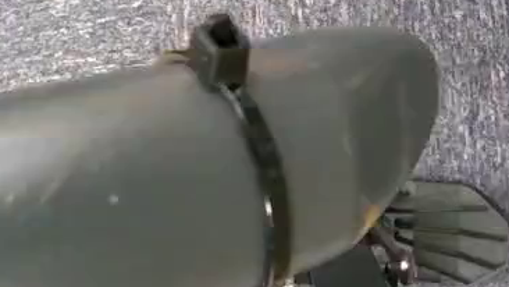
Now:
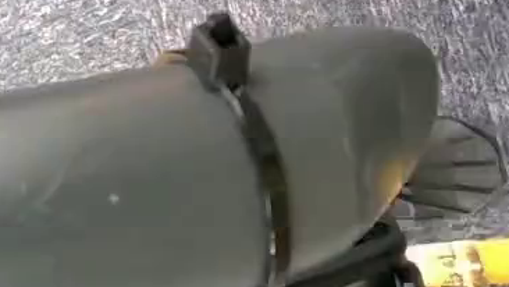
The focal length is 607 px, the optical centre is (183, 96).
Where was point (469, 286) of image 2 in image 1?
out of view
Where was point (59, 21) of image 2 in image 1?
out of view
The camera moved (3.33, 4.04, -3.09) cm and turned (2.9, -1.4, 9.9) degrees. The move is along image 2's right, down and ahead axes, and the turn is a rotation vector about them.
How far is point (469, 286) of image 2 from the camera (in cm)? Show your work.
Match in image 1: out of view, so can't triangulate
Depth ≈ 58.3 cm
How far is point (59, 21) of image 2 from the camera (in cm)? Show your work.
Match in image 1: out of view, so can't triangulate
Depth ≈ 91.9 cm
